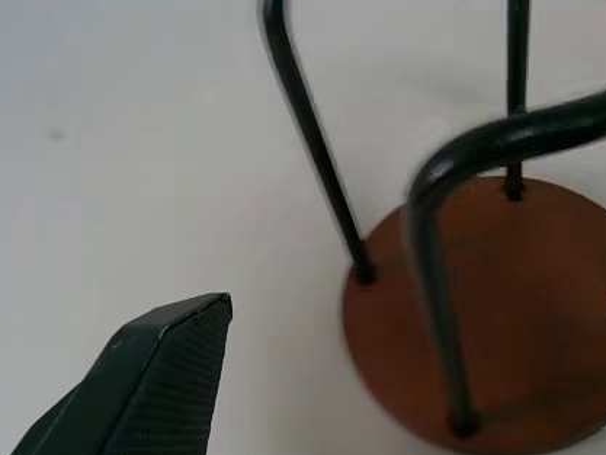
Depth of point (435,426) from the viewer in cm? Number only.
17.1
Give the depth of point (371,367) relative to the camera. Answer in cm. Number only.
19.1
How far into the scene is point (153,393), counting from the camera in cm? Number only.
7.0
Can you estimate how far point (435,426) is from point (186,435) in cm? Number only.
11.2
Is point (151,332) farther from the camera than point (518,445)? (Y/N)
N
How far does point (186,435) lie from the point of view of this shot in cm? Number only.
8.1
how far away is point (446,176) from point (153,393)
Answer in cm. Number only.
5.0
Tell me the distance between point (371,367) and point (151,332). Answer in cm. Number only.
12.6
